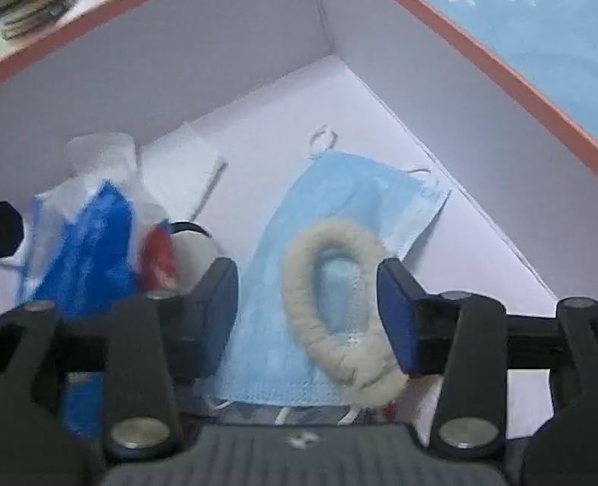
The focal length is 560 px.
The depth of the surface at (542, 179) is 219mm.
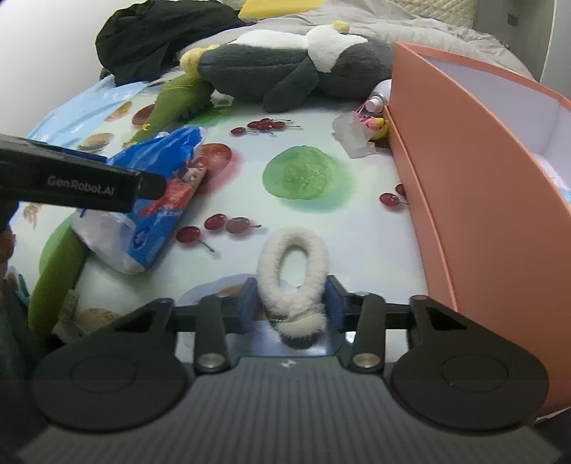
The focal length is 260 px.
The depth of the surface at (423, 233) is 181mm.
